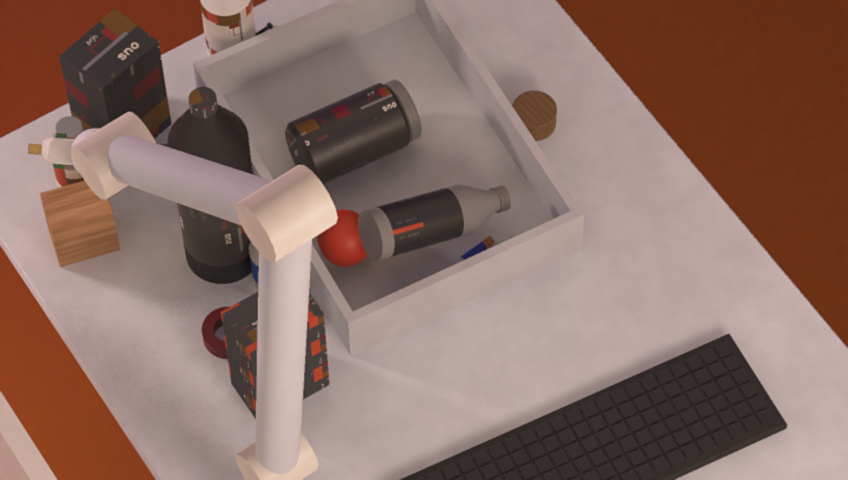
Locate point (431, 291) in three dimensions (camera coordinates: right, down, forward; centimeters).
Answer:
(0.8, 5.8, 303.0)

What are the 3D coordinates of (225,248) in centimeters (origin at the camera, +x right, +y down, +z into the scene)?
(-22.3, 1.0, 304.3)

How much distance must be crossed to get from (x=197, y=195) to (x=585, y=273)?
85.0cm

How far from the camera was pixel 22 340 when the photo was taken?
3.85 m

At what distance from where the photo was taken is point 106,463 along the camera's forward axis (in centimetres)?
374.5

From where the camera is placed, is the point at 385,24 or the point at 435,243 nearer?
the point at 435,243

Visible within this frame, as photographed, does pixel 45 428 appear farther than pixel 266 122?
Yes

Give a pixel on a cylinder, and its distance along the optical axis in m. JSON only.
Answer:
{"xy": [537, 113], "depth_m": 3.191}

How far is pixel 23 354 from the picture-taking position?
383.7cm

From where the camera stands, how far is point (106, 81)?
3.05 meters

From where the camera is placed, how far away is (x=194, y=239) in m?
3.04

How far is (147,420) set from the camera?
301.6 centimetres

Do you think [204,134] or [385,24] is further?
[385,24]

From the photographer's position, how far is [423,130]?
3.21 meters

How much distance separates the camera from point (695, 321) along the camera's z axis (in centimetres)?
307.7

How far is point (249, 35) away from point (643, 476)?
28.55 inches

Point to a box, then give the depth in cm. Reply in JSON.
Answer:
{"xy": [116, 75], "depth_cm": 305.7}

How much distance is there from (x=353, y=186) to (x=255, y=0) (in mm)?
1049

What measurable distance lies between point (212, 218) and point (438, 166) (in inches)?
12.84
